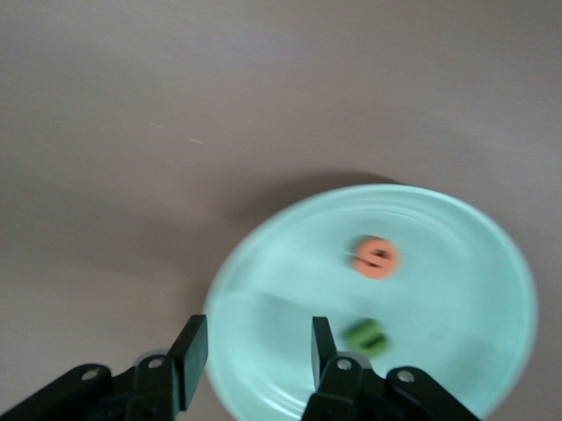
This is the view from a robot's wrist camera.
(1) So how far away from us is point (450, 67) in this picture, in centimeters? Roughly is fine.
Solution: 19 centimeters
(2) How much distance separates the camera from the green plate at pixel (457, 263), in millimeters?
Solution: 212 millimeters
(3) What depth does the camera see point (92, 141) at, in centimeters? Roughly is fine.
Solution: 19 centimeters
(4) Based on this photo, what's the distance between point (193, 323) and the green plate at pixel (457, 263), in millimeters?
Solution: 163 millimeters
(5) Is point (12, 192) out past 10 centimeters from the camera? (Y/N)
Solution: Y
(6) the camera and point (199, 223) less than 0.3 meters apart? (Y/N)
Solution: Y
